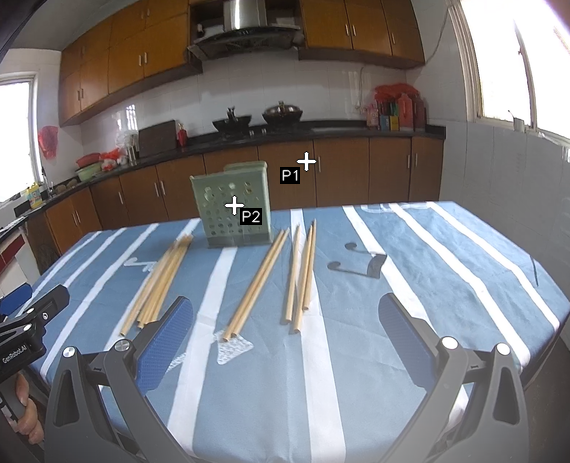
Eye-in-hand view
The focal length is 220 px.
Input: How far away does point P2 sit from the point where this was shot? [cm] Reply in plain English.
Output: It's about 38 cm away.
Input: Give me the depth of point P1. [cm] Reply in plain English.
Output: Depth: 148 cm.
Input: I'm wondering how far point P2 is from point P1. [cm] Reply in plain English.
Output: Around 120 cm, point to point.
